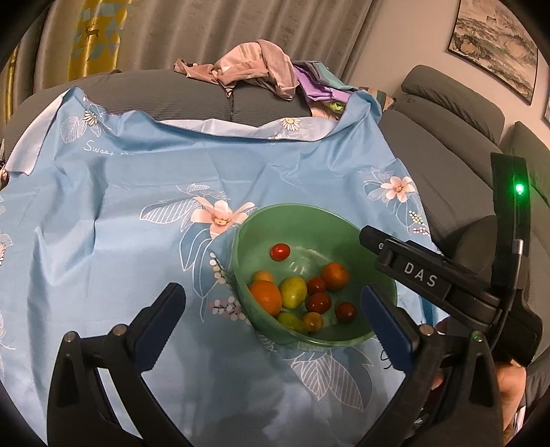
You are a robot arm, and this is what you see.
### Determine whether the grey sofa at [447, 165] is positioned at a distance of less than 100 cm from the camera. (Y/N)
Y.

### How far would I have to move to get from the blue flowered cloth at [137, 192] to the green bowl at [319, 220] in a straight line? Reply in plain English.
Straight-line distance, the blue flowered cloth at [137, 192] to the green bowl at [319, 220]: 32.1 cm.

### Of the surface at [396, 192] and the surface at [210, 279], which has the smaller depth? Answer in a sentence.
For the surface at [396, 192] versus the surface at [210, 279], closer to the camera is the surface at [210, 279].

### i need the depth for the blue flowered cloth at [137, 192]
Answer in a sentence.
From the viewpoint of this photo, the blue flowered cloth at [137, 192] is 31.9 cm away.

